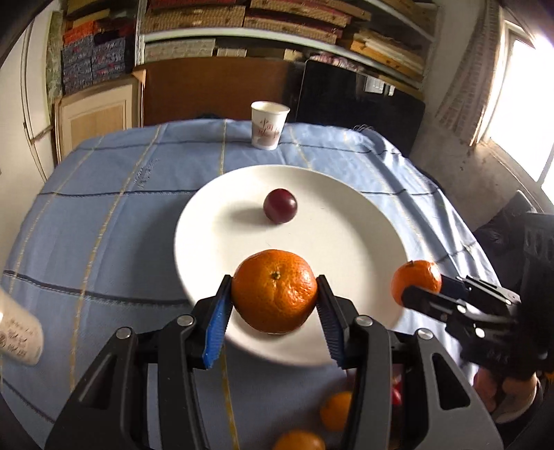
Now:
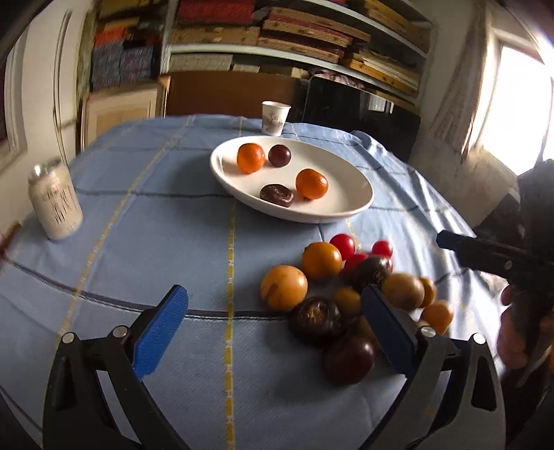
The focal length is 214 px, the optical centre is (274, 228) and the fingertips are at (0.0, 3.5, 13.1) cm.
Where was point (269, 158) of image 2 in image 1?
[267, 212]
